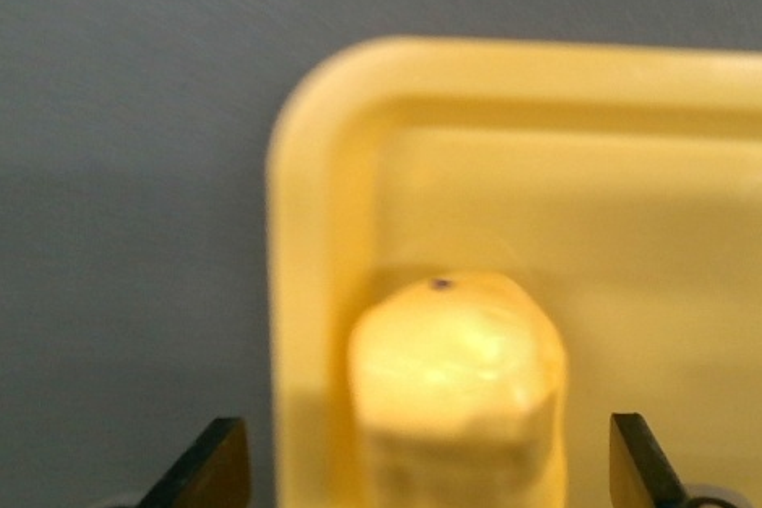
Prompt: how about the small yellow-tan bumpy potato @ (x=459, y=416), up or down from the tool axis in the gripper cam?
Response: Go up to aim at the small yellow-tan bumpy potato @ (x=459, y=416).

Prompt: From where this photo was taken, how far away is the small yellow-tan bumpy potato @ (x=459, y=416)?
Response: 15.8 cm or so.

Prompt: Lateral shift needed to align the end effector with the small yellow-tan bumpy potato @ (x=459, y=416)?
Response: Estimate: 0.8 cm right.

